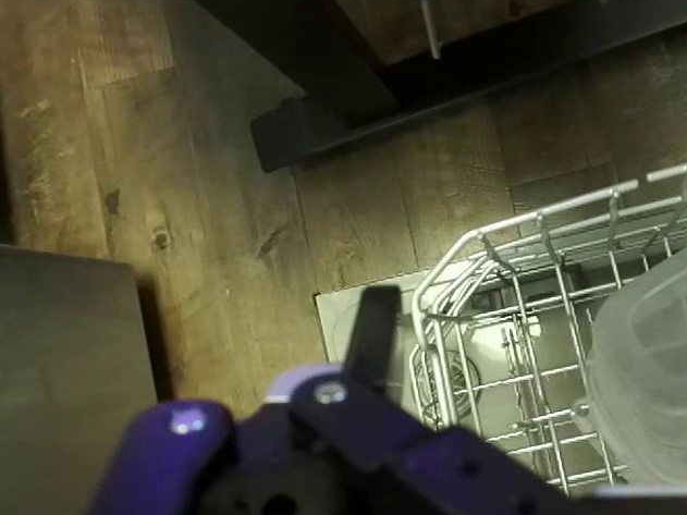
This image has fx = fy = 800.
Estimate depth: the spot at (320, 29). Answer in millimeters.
Roughly 771 millimeters.

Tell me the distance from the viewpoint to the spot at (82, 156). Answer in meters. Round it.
1.34 meters from the camera.

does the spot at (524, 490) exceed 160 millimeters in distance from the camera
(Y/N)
N

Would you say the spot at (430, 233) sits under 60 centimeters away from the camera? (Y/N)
N

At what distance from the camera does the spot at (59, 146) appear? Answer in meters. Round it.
That's 1.35 meters.

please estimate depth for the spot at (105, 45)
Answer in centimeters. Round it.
It's 135 centimeters away.

